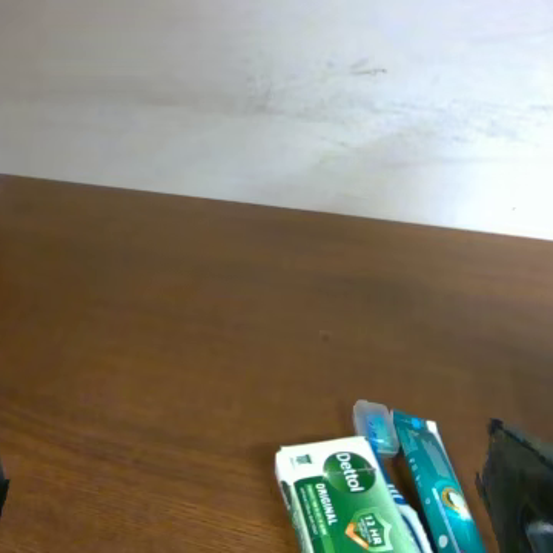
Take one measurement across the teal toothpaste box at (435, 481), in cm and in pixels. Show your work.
True size ≈ 2.3 cm
Opposite edges: (416, 489), (454, 475)
Apparent size = √((454 - 416)² + (489 - 475)²) = 40 px
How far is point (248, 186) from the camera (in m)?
0.661
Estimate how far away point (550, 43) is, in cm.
49.0
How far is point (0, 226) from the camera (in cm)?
59.5
